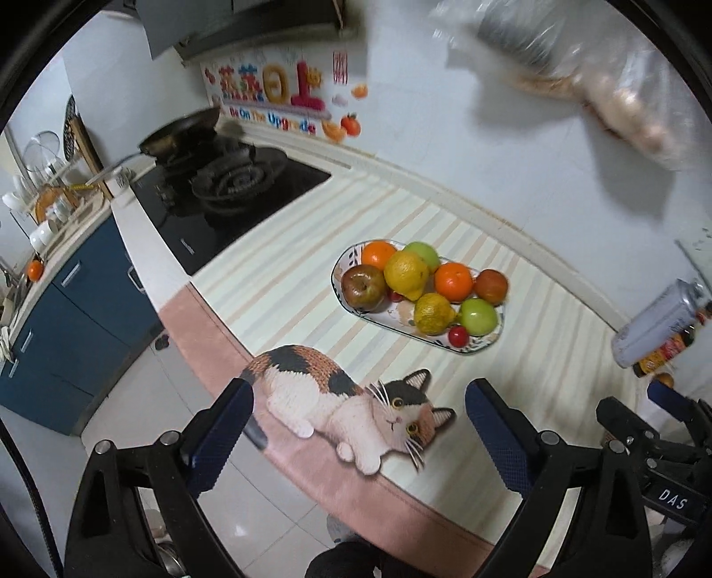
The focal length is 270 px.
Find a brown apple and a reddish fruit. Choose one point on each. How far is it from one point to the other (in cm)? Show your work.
Brown apple: at (364, 287), depth ≈ 36.1 cm
Reddish fruit: at (458, 336), depth ≈ 35.0 cm
Offset across the image ≈ 14.3 cm
Depth offset = 36.1 − 35.0 = 1.1 cm
Distance = √(offset across the image² + depth offset²) = √(14.3² + 1.1²) = 14.3 cm
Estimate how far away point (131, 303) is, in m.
0.958
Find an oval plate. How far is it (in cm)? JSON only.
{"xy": [391, 315], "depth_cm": 40.3}
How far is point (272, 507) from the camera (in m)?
0.823
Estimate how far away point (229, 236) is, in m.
0.500
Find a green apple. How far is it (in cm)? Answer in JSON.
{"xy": [478, 318], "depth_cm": 35.2}
